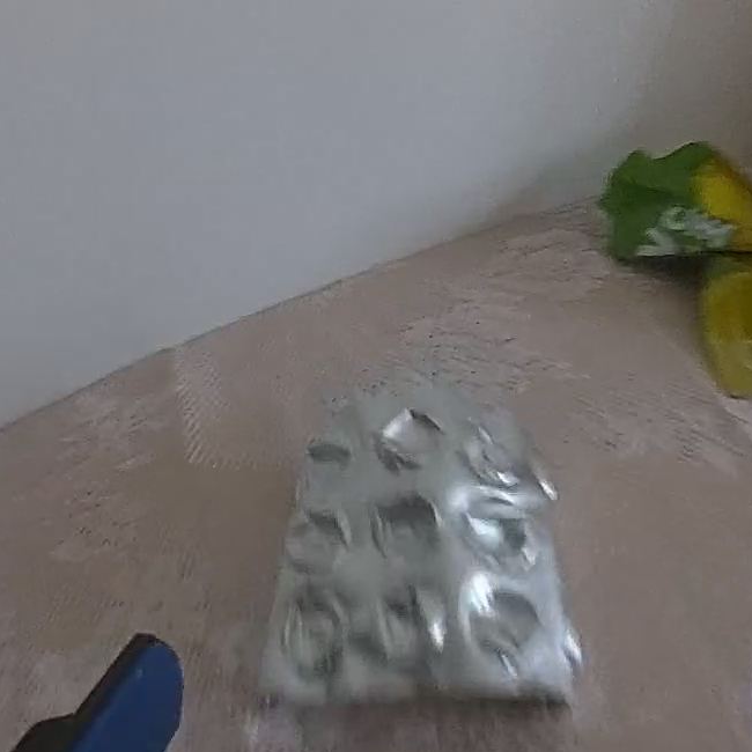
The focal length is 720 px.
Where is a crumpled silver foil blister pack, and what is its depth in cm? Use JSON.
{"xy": [421, 562], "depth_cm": 14.2}
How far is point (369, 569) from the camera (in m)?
0.145
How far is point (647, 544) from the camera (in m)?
0.184
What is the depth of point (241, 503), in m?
0.191
